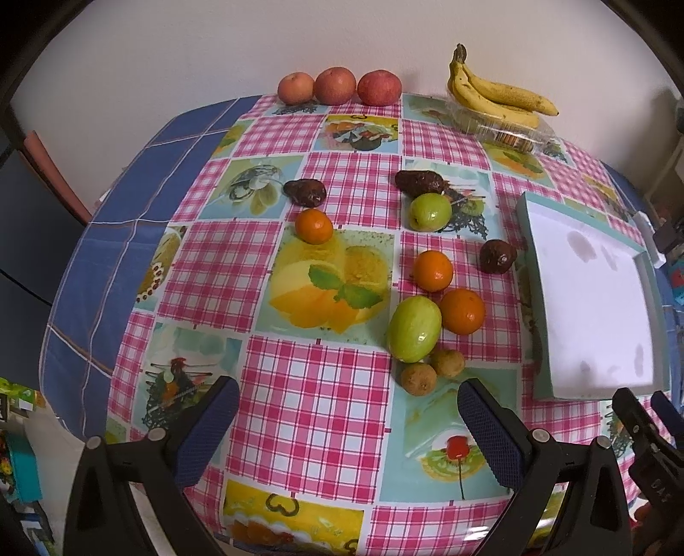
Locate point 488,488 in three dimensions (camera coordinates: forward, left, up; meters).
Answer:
(0.150, -0.115, -0.153)

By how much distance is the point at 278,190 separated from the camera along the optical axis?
0.936 feet

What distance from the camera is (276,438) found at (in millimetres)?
180

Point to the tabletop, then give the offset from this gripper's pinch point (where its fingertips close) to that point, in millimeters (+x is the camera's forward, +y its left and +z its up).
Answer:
(308, 411), offset (59, 29, -50)

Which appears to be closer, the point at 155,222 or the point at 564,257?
the point at 564,257

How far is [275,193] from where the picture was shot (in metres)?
0.284

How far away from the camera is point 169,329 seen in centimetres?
22.2

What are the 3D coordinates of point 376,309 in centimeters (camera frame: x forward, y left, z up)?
(22.2, -2.5, -0.7)

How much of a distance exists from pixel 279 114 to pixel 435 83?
311 mm

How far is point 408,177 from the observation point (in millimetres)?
255

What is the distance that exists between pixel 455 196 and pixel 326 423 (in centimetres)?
27.2

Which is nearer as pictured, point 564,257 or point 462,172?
point 564,257

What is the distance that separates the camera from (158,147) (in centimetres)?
38.5

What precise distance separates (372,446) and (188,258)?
0.262 m

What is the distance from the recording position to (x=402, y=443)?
17.5 centimetres

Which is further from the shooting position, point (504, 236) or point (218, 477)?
point (504, 236)

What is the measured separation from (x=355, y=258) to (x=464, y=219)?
133 mm
